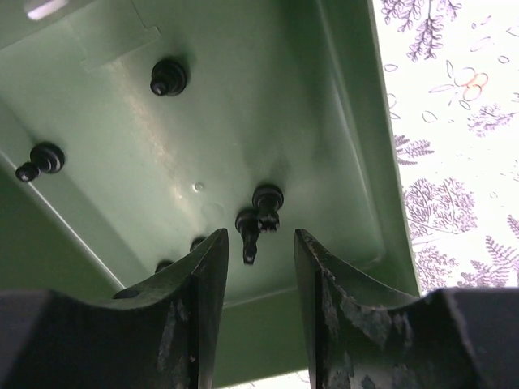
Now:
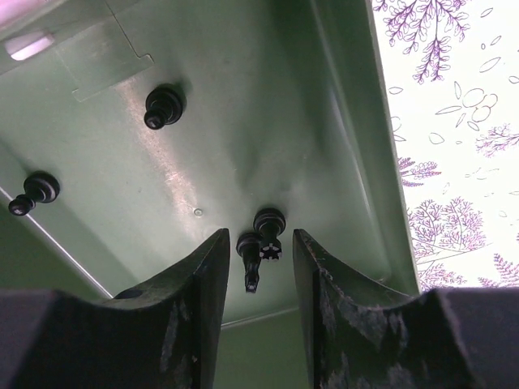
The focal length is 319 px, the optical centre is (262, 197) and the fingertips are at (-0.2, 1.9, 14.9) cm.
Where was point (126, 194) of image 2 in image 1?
[128, 168]
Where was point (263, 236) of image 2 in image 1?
[262, 210]
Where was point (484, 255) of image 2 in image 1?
[476, 237]
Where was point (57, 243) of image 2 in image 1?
[57, 214]
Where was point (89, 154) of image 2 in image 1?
[95, 125]
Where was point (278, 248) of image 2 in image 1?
[276, 219]
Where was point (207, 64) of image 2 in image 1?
[211, 38]
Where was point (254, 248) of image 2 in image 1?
[252, 223]
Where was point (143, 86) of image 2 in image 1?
[149, 57]
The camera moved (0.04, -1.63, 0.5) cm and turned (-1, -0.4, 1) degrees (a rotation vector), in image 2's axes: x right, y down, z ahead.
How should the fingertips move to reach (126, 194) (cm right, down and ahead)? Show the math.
Same point in image 1: (128, 168)
Lens distortion: small
Without the rotation = (128, 168) rotated by (1, 0.4, -1) degrees = (130, 165)
Shift in y = 165 - 194 = -29 px
Pixels from centre = 165 - 197 = -32 px
Depth = (focal length * move down - pixels from centre * move ahead) / shift = (319 * (-1.63) - (-32) * 0.5) / (-29) = (-519.97 - (-16)) / (-29) = -503.97 / (-29) = 17.4 cm
Right of the camera = (x - centre x) * depth / focal length = (126 - 262) * 17.4 / 319 = -7.4 cm
Down from the camera = (y - centre y) * depth / focal length = (194 - 197) * 17.4 / 319 = -0.2 cm
Offset = (right, down, depth) - fingertips = (-7.4, -0.2, 17.4) - (-0.2, 1.9, 14.9) = (-7.2, -2.1, 2.5) cm
Between the fingers? no
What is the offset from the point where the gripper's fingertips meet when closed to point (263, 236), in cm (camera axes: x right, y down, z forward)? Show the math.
Same point in image 1: (262, 210)
Lens distortion: small
Without the rotation = (262, 210) rotated by (1, 0.4, -1) degrees = (264, 204)
Shift in y = 204 - 236 = -32 px
Pixels from centre = 204 - 197 = 7 px
Depth = (focal length * move down - pixels from centre * move ahead) / shift = (319 * (-1.63) - 7 * 0.5) / (-32) = (-519.97 - 3.5) / (-32) = -523.47 / (-32) = 16.4 cm
Right of the camera = (x - centre x) * depth / focal length = (263 - 262) * 16.4 / 319 = 0.1 cm
Down from the camera = (y - centre y) * depth / focal length = (236 - 197) * 16.4 / 319 = 2.0 cm
Offset = (right, down, depth) - fingertips = (0.1, 2.0, 16.4) - (-0.2, 1.9, 14.9) = (0.3, 0.1, 1.5) cm
Between the fingers? maybe
